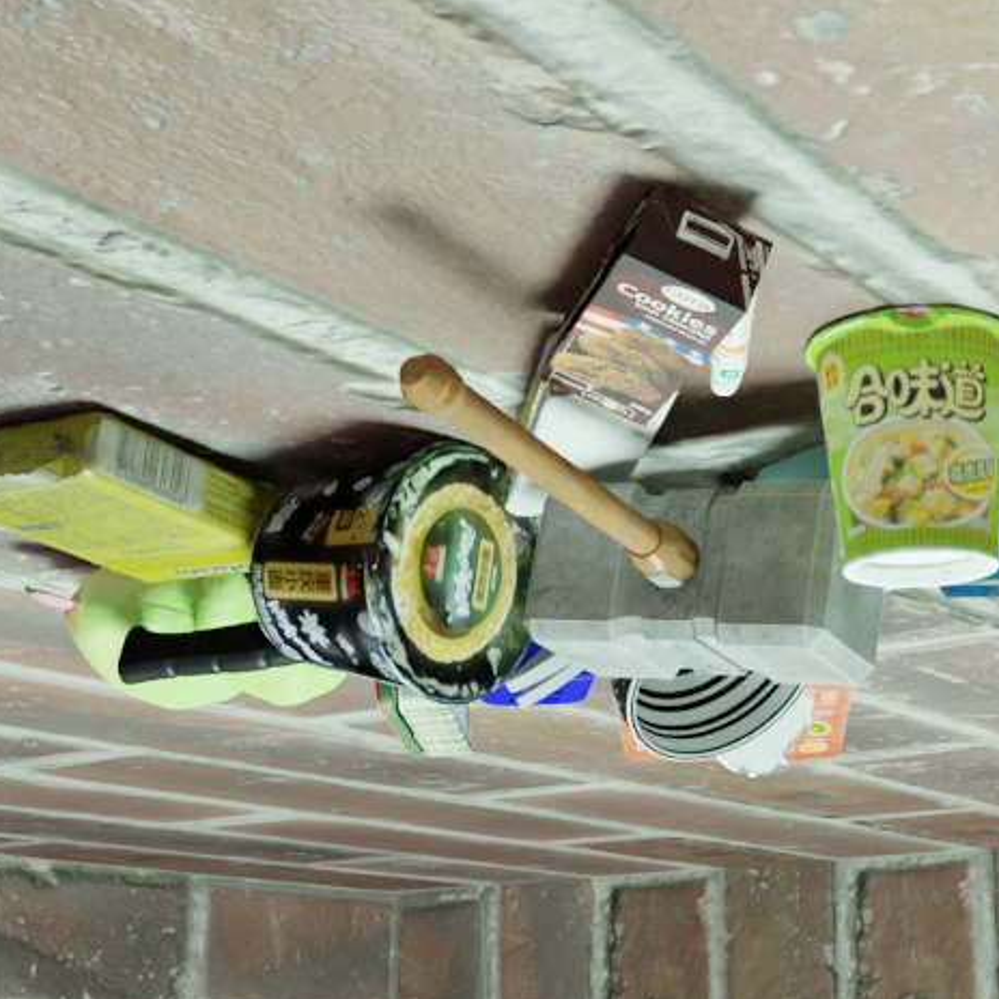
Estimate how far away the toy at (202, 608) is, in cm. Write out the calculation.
Opposite edges: (36, 594), (345, 676)
Real span across the line of sight ≈ 20.7 cm
Span in the image = √((345 - 36)² + (676 - 594)²) = 320 px
Focal length ≈ 1980 px
Depth = focal length × real span / span in the image = 1980 × 20.7 / 320 = 128.1 cm
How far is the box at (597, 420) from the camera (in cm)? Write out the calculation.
Opposite edges: (629, 324), (532, 517)
Real span across the line of sight ≈ 10.7 cm
Span in the image = √((629 - 532)² + (517 - 324)²) = 216 px
Depth = focal length × real span / span in the image = 1980 × 10.7 / 216 = 98.1 cm
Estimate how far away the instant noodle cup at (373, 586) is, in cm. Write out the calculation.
Opposite edges: (249, 570), (528, 570)
Real span across the line of sight ≈ 15.2 cm
Span in the image = 528 - 249 = 279 px
Depth = focal length × real span / span in the image = 1980 × 15.2 / 279 = 107.9 cm
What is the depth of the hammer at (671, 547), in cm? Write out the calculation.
Opposite edges: (402, 369), (871, 671)
Real span across the line of sight ≈ 25.1 cm
Span in the image = √((871 - 402)² + (671 - 369)²) = 558 px
Depth = focal length × real span / span in the image = 1980 × 25.1 / 558 = 89.1 cm
